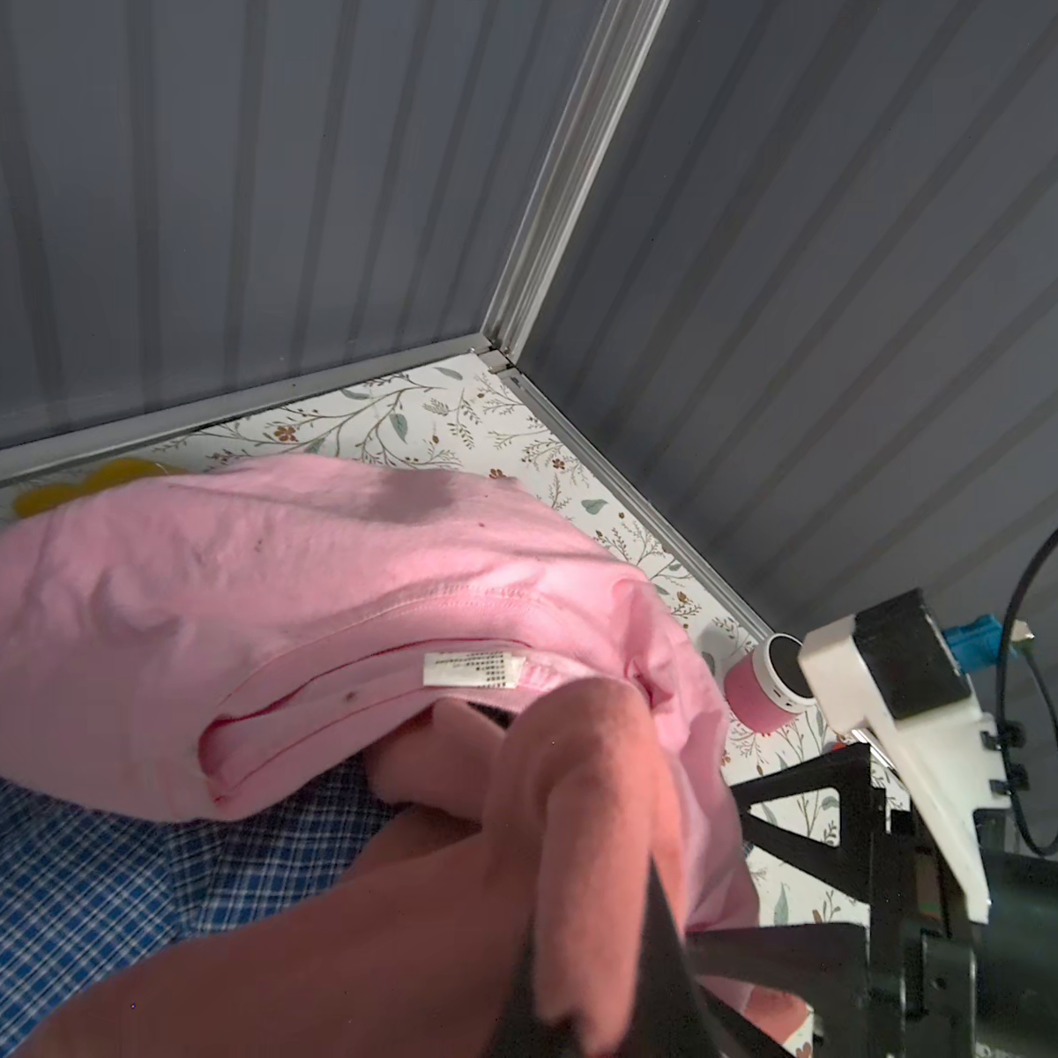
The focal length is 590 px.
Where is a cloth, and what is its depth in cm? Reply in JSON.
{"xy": [180, 641], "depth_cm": 24.6}
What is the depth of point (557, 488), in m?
0.569
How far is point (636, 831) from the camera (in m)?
0.078
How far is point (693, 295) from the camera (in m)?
0.575
